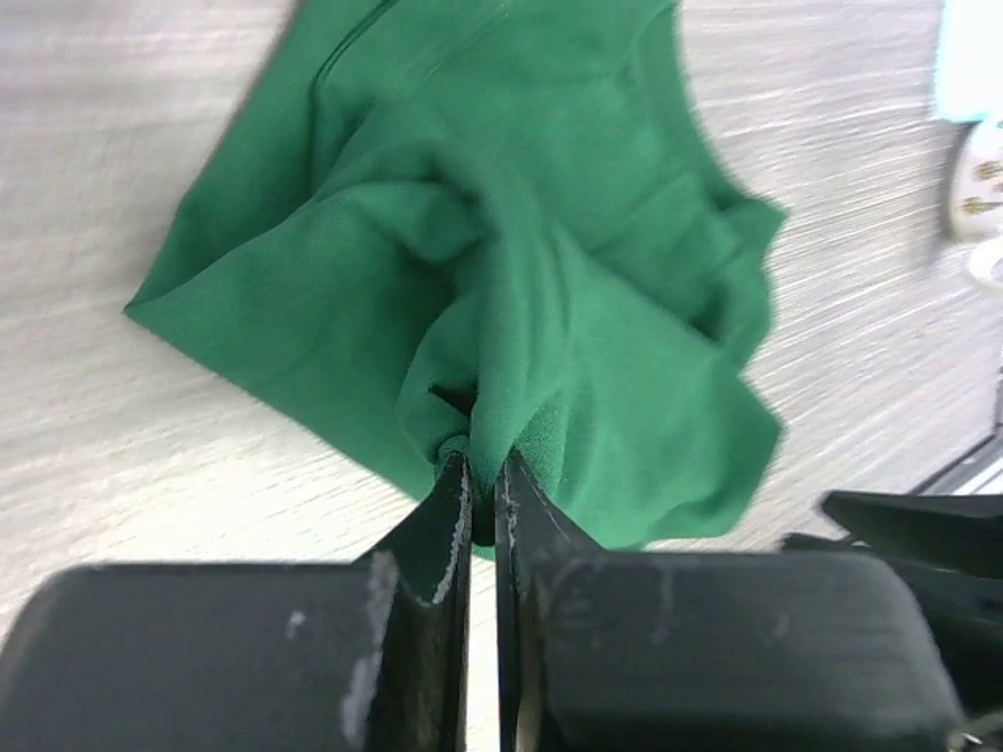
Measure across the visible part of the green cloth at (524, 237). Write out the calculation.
Actual size ≈ 20.6 cm
Endpoints: (261, 77), (739, 369)
Apparent size = √((739 - 261)² + (369 - 77)²) = 560 px
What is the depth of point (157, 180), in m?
0.172
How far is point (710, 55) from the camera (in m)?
0.268
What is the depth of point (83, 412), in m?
0.176
